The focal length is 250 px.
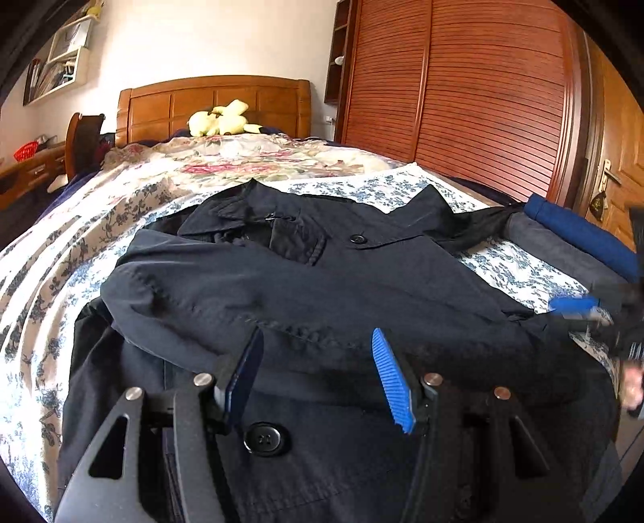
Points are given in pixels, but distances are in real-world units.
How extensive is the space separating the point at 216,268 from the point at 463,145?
3.221ft

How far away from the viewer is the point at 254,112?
145.6 cm

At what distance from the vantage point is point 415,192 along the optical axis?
631 millimetres

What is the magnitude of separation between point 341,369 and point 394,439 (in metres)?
0.061

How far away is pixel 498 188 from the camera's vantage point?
2.254 feet

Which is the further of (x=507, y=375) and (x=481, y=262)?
(x=481, y=262)

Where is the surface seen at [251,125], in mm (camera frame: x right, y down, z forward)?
(-430, -889, 1325)

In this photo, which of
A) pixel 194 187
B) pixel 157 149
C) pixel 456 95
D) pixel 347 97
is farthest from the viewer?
pixel 347 97

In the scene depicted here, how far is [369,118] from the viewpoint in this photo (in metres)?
1.251

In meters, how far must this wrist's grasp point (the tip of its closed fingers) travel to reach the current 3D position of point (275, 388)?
0.050

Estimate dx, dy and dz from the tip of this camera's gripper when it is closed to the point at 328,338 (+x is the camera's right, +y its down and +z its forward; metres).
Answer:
(0.007, 0.021, 0.058)

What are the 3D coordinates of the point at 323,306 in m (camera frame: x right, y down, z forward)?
(0.003, 0.035, 0.221)

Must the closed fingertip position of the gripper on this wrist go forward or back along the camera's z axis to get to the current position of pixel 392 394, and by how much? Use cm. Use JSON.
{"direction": "back", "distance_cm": 5.0}

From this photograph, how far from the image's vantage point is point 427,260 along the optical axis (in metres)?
0.293

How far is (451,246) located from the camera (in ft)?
1.131

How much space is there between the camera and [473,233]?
1.257 ft

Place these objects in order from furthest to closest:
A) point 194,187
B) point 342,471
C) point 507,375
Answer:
point 194,187, point 507,375, point 342,471

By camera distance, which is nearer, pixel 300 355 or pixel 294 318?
pixel 300 355

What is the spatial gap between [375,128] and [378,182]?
0.785 m

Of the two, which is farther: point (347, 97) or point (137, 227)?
point (347, 97)

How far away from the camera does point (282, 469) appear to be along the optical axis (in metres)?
0.099

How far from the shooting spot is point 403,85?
94.8 cm

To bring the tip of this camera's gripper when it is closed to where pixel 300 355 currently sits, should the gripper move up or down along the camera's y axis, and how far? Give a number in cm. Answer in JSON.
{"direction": "down", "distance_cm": 2.7}

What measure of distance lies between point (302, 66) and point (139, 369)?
2136 millimetres

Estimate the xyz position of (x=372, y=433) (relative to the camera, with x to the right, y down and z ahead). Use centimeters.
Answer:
(3.1, 9.8, 12.1)

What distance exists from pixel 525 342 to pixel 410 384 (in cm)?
17.6

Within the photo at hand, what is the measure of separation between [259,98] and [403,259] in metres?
1.734
